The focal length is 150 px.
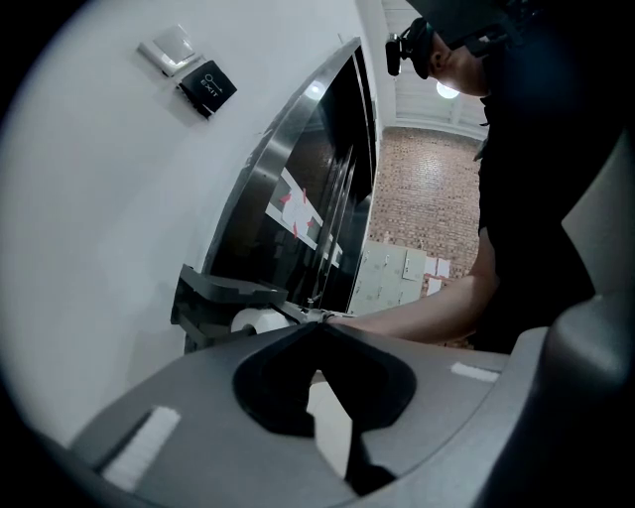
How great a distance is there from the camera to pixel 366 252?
2.168 meters

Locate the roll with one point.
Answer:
(259, 319)

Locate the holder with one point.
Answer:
(219, 296)
